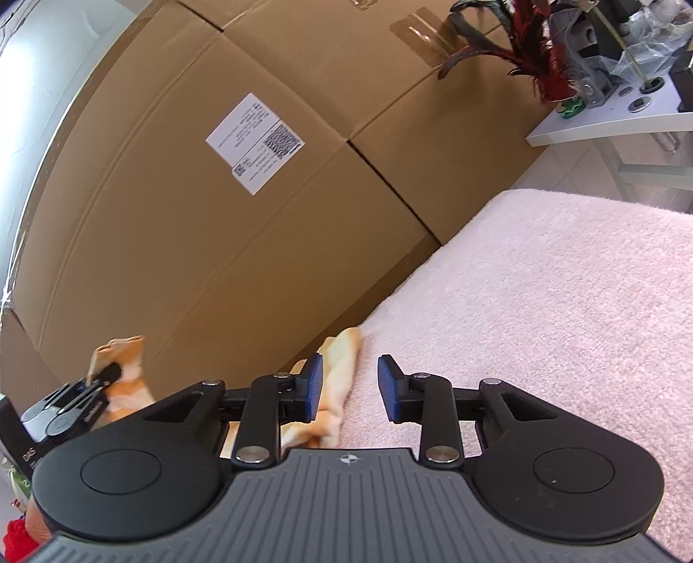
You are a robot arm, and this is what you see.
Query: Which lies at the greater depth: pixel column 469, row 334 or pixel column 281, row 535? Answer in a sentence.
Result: Of pixel column 469, row 334 and pixel column 281, row 535, the one farther from the camera is pixel column 469, row 334.
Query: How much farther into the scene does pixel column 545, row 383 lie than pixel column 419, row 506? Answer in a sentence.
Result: How much farther pixel column 545, row 383 is than pixel column 419, row 506 from the camera: 2.8 inches.
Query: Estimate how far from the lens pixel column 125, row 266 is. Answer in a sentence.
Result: Along the camera's viewing axis, pixel column 125, row 266 is 14.3 inches out.
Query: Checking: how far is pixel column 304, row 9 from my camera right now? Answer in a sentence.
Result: The distance from the camera to pixel column 304, row 9 is 10.9 inches.
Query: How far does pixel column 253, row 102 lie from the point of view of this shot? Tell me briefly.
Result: Pixel column 253, row 102 is at a depth of 12.1 inches.
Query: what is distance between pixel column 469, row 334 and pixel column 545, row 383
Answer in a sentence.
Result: The 3D distance between pixel column 469, row 334 and pixel column 545, row 383 comes to 2.9 inches.
